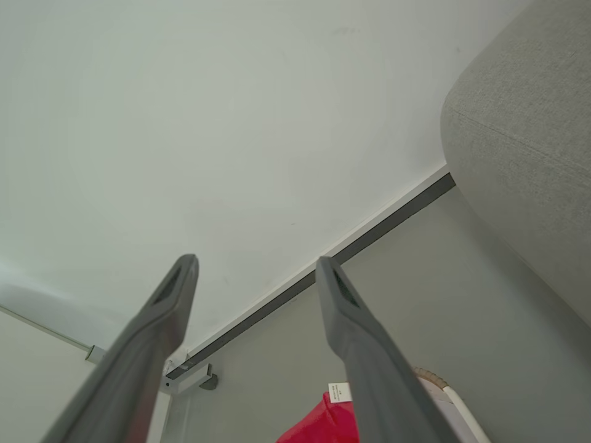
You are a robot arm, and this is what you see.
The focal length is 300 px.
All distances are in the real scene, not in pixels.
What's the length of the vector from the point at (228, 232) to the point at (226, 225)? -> 0.8 in
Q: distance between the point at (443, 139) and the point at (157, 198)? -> 23.8 in
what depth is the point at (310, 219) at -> 30.9 in
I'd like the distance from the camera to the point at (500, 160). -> 12.4 in
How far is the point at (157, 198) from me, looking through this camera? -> 28.0 in
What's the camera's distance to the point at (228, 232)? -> 30.8 in
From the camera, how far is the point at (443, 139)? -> 17.5 in
